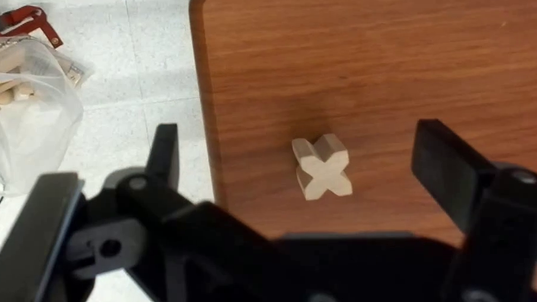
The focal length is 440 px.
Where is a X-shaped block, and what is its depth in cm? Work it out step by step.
Pixel: (323, 158)
Edges: (318, 140), (326, 190)
Apparent span = sqrt((326 - 318)**2 + (190 - 140)**2) = 51 px
Physical span ~ 2.7 cm
Distance from the camera = focal length * physical span / apparent span = 440 * 2.7 / 51 = 23.3 cm
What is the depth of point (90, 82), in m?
1.00
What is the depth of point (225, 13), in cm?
22.3
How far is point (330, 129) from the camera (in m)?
0.24
